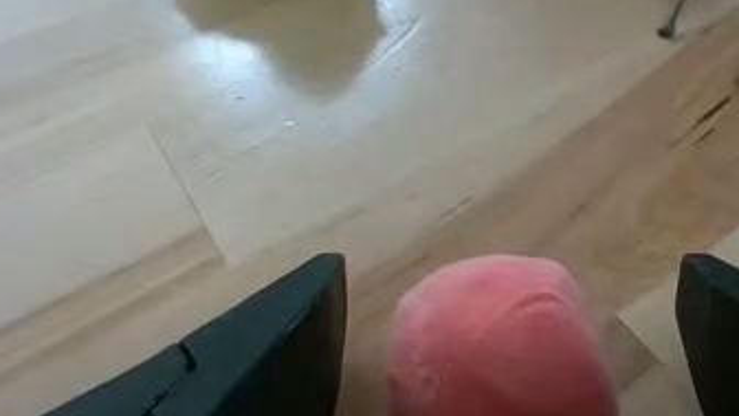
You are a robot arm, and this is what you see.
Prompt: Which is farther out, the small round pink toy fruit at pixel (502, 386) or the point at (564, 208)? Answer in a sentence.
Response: Between the small round pink toy fruit at pixel (502, 386) and the point at (564, 208), the object deeper in the scene is the point at (564, 208).

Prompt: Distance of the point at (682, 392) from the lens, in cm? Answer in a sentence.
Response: The point at (682, 392) lies at roughly 10 cm from the camera.

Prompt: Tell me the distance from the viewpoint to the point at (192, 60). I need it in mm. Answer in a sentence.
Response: The point at (192, 60) appears at a camera distance of 163 mm.

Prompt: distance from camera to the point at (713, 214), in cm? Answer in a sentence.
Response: From where the picture was taken, the point at (713, 214) is about 12 cm away.

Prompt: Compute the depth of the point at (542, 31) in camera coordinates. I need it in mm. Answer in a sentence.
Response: The distance between the lens and the point at (542, 31) is 157 mm.

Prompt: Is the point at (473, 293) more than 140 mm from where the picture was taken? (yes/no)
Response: no

